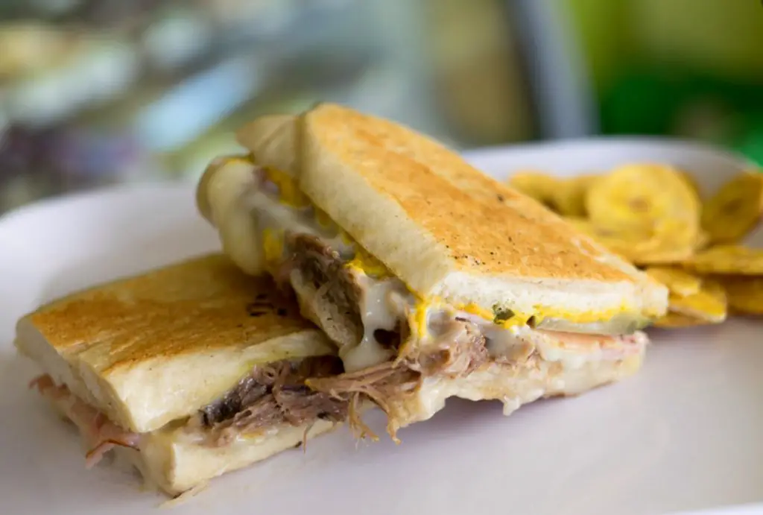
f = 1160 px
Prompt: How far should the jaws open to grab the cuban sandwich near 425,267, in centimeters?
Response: 6.8 cm

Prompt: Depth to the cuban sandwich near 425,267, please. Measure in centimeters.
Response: 28.5 cm

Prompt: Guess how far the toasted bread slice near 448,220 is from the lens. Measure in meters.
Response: 0.304 m

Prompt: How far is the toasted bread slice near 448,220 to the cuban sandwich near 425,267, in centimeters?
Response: 2.3 cm

